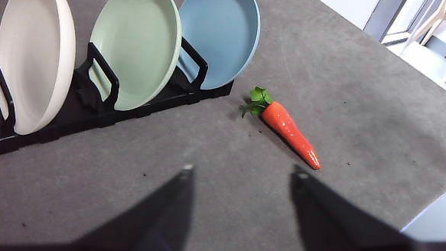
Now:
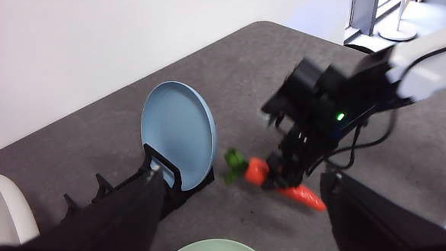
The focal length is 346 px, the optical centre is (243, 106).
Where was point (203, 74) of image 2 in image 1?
hidden
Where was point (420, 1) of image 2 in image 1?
[423, 45]
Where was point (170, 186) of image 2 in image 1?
[190, 79]
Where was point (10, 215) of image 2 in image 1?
[57, 14]
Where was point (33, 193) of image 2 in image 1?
hidden
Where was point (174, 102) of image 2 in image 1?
[220, 4]
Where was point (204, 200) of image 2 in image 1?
[216, 107]
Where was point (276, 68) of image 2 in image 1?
[304, 29]
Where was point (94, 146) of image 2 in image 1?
hidden
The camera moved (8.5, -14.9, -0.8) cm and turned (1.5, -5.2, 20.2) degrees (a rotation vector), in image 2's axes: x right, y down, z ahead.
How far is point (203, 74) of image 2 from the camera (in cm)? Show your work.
Match in image 1: hidden, so can't triangulate
Depth ≈ 98.6 cm
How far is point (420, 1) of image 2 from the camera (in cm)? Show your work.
Match in image 1: (423, 45)
Lens distortion: small
With the camera's turn undone = (423, 45) rotated by (-1.5, 5.2, -20.2) degrees = (430, -15)
Disparity in y = -15 - 1 = -16 px
Pixels from centre = -15 - 106 = -121 px
Depth = (focal length · move down - pixels from centre · move ahead) / disparity = (346 · (-14.9) - (-121) · (-0.8)) / (-16) = (-5155.4 - 96.8) / (-16) = -5252.2 / (-16) = 328.3 cm
